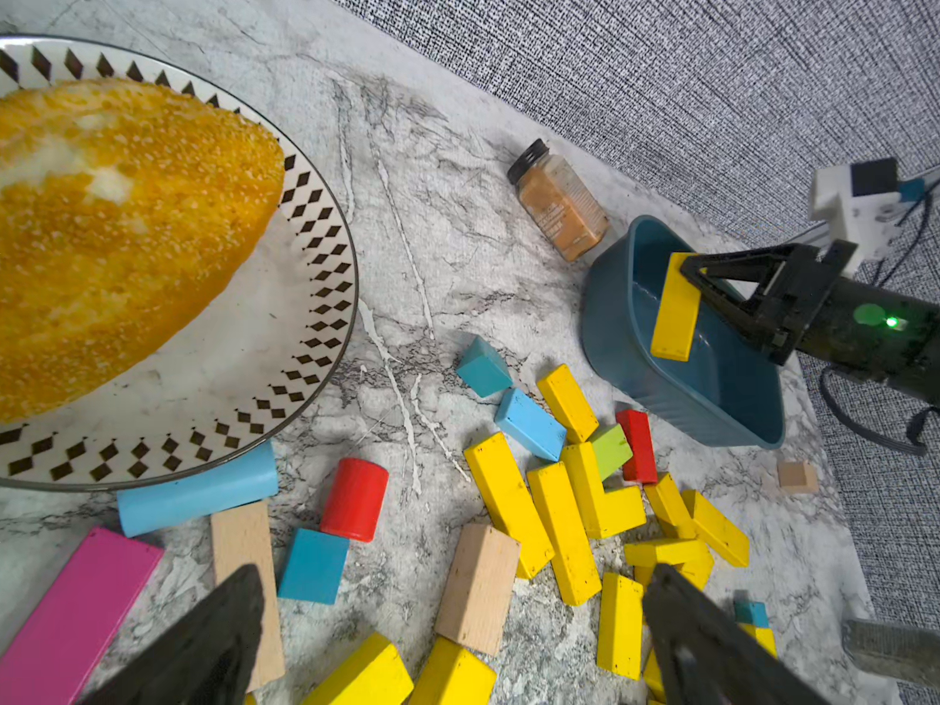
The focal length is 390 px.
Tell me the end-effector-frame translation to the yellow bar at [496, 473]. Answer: right: 33 mm; down: 98 mm; forward: 144 mm
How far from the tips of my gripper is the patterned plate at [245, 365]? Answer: 167 mm
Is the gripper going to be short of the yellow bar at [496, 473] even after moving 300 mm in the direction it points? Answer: no
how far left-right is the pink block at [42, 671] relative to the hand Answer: left: 148 mm
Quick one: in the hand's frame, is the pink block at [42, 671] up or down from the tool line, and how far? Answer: down: 72 mm
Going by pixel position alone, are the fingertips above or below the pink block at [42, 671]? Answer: above
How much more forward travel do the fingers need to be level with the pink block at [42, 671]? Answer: 18 mm
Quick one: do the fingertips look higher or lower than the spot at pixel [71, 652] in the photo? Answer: higher
